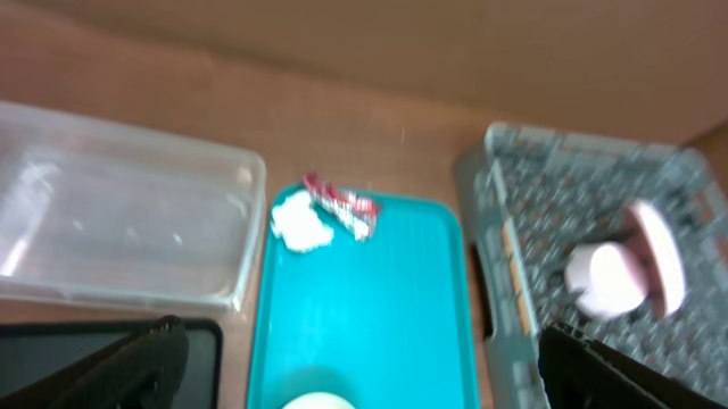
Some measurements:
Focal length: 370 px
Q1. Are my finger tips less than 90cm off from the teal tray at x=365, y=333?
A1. Yes

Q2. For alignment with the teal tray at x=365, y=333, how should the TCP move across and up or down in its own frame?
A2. Right: 0.1cm, down: 31.0cm

